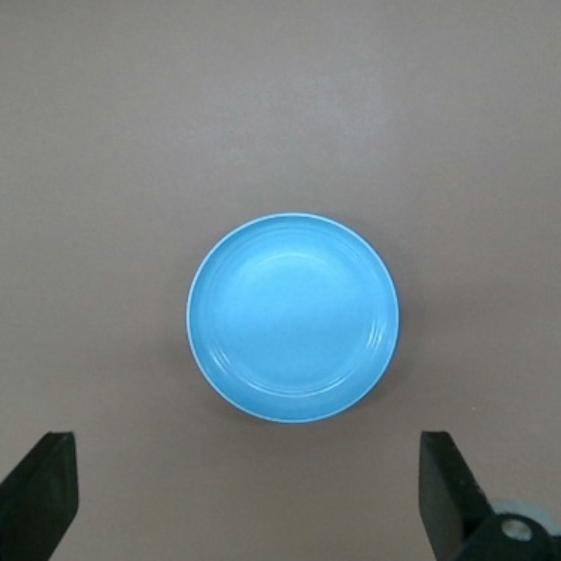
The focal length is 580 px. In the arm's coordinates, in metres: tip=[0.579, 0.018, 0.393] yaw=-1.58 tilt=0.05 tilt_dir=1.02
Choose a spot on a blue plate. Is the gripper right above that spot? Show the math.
Blue plate: at (295, 318)
Where the gripper would land: (292, 263)
Offset right in the picture ≈ 0.002 m
Offset up in the picture ≈ -0.053 m
Picture right, in the arm's axes = (cos(yaw), sin(yaw)) = (cos(-1.58), sin(-1.58)) = (-0.009, -1.000)
Picture up, in the arm's axes = (-sin(yaw), cos(yaw)) = (1.000, -0.009)
Move = offset right * picture right + offset up * picture up = 0.002 * (-0.009, -1.000) + (-0.053) * (1.000, -0.009) = (-0.053, -0.002) m
Target = tip + move = (0.579, 0.018) + (-0.053, -0.002) = (0.526, 0.016) m
Distance to move = sqrt((-0.053)^2 + (-0.002)^2) = 0.053 m
Lined up (within 0.02 m)? 0.053 >= 0.02, so no
